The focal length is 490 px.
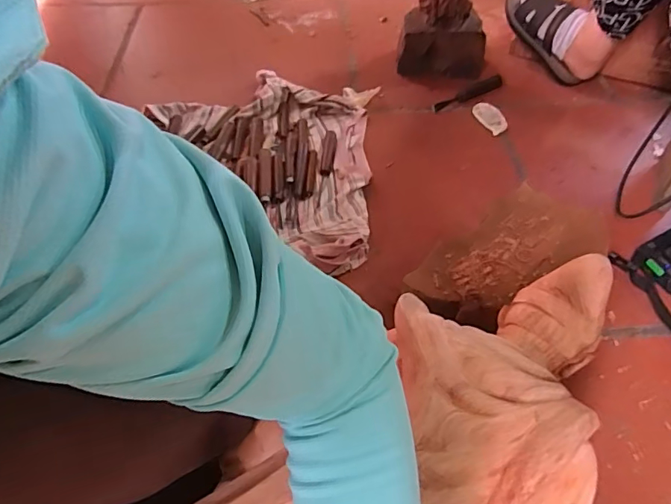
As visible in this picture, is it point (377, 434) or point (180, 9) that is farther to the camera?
point (180, 9)

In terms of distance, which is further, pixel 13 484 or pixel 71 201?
pixel 13 484

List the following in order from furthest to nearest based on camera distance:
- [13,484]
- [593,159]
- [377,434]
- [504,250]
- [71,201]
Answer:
[593,159]
[504,250]
[377,434]
[13,484]
[71,201]

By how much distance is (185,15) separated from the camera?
138.2cm

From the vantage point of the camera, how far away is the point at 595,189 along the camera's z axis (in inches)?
33.54

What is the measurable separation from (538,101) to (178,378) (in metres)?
1.054

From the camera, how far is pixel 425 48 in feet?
3.371

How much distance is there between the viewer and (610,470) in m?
0.525

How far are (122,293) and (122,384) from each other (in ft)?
0.101

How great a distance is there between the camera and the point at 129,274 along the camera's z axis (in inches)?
5.36

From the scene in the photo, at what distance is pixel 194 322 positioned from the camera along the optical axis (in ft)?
0.486

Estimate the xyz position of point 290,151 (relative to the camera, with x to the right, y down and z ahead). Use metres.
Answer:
(-0.079, -0.177, 0.862)

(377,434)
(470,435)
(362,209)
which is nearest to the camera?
(377,434)

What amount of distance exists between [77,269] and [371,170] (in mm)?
754

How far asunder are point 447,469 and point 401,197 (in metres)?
0.551

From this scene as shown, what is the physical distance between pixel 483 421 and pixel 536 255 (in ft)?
1.120

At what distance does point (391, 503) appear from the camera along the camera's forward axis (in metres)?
0.210

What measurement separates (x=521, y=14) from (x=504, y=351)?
0.913 meters

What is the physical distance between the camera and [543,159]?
891 millimetres

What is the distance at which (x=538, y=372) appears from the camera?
0.408 m

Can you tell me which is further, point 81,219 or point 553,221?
point 553,221

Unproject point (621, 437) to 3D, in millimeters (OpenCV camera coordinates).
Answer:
(326, 211, 550)

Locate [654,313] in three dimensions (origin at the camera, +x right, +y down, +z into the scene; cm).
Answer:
(43.7, 8.5, 66.4)
